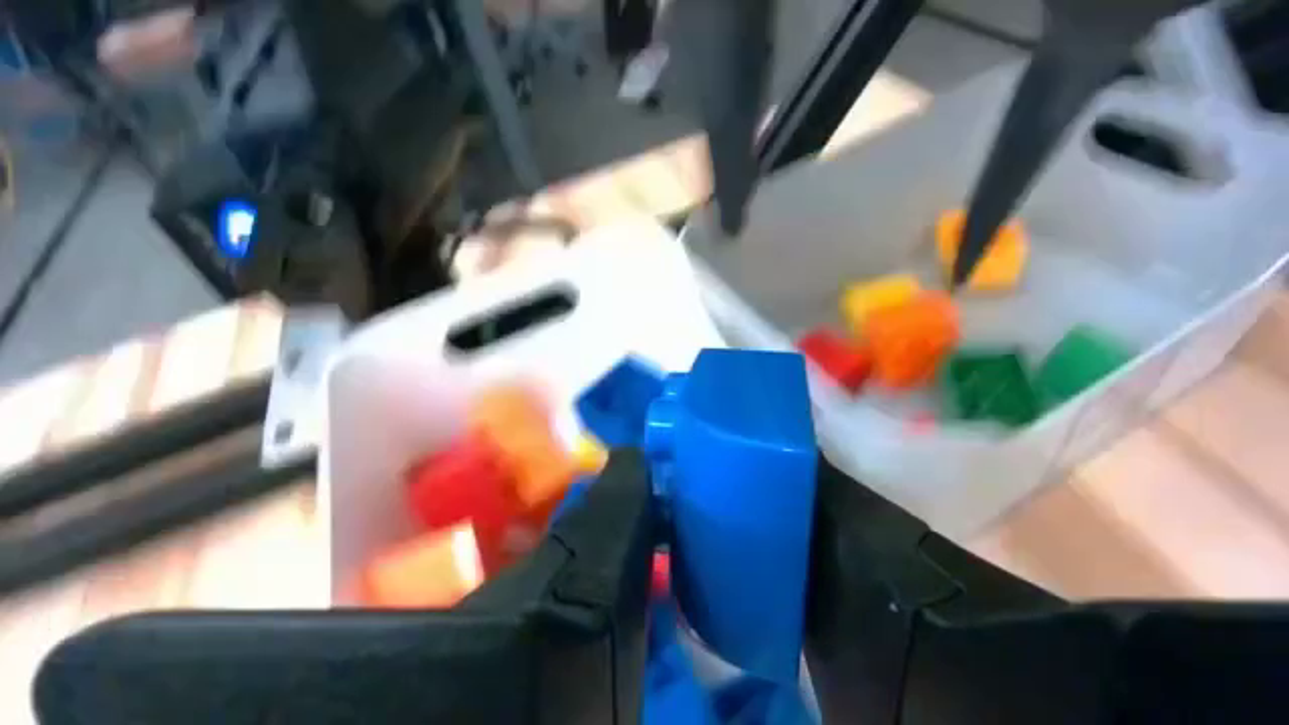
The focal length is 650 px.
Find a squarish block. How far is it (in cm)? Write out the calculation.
Pixel: (911, 331)
Opposite edges: (872, 347), (957, 333)
Span in the image = √((957 - 872)² + (347 - 333)²) = 86 px
Actual span ≈ 3.4 cm
Depth = focal length × actual span / span in the image = 650 × 3.4 / 86 = 25.7 cm
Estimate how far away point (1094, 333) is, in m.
0.259
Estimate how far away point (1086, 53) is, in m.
0.120
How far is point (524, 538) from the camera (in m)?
0.229
